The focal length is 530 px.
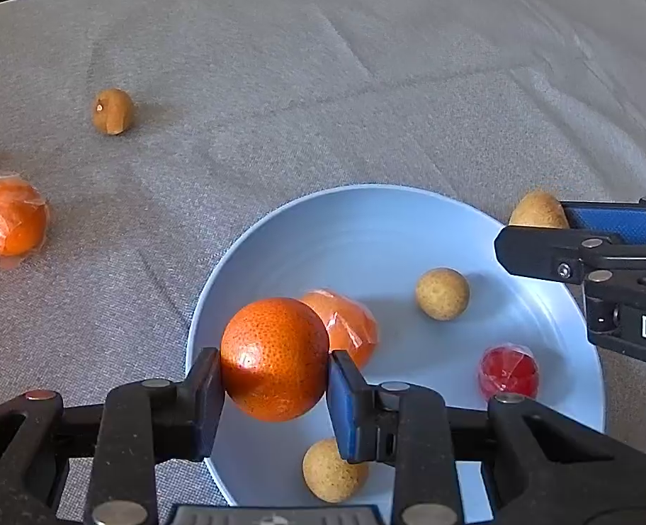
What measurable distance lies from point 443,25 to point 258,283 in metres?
0.319

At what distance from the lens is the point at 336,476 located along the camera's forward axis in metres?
0.197

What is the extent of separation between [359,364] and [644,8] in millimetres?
735

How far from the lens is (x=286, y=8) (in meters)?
0.395

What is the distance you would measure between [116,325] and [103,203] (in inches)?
2.92

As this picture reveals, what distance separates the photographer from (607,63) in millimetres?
475

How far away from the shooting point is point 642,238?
0.582 ft

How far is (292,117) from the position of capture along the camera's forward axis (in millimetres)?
330

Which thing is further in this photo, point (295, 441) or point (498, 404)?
point (295, 441)

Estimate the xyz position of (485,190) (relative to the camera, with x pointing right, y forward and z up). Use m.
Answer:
(0.106, 0.332, 0.045)

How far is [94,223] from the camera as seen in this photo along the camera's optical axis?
0.259 meters

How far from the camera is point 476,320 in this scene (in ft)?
0.882

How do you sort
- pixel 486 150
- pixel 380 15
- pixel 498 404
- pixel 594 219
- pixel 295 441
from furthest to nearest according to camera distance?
pixel 380 15 > pixel 486 150 > pixel 295 441 > pixel 594 219 > pixel 498 404

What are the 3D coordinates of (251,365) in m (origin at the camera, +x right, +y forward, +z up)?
(-0.019, 0.141, -0.028)

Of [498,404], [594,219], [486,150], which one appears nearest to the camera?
[498,404]

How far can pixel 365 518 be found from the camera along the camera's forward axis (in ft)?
0.207

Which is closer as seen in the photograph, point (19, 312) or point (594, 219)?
point (594, 219)

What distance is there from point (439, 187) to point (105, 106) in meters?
0.210

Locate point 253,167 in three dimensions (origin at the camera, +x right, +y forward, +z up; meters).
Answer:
(-0.040, 0.303, 0.055)

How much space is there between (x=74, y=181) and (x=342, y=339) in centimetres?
17.3

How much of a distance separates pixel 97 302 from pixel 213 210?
81mm

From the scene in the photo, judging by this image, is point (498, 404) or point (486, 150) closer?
point (498, 404)

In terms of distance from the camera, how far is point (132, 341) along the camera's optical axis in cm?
22.9
